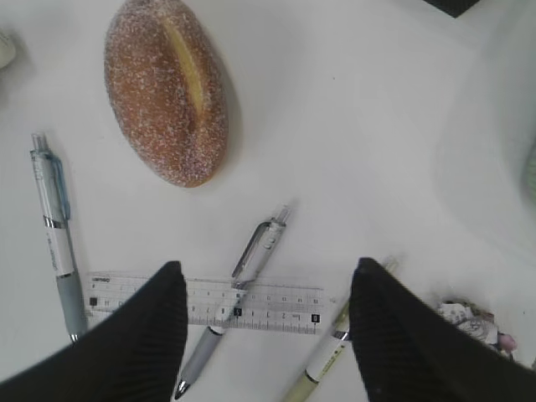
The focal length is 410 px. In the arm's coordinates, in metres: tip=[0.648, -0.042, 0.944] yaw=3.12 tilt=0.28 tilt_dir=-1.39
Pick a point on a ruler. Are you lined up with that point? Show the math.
Ruler: at (210, 302)
Where the gripper would land: (274, 187)
Gap right in the image ~ -0.040 m
Gap up in the image ~ -0.075 m
Image right, in the arm's axes = (cos(yaw), sin(yaw)) = (cos(3.12), sin(3.12)) = (-1.000, 0.022)
Image up, in the arm's axes = (-sin(yaw), cos(yaw)) = (-0.022, -1.000)
Move = gap right * image right + gap up * image up = -0.040 * (-1.000, 0.022) + (-0.075) * (-0.022, -1.000) = (0.042, 0.074) m
Goal = tip + move = (0.648, -0.042) + (0.042, 0.074) = (0.690, 0.032) m
Length of the move = sqrt(0.042**2 + 0.074**2) = 0.085 m
Lined up (within 0.02 m)? 0.085 >= 0.02, so no
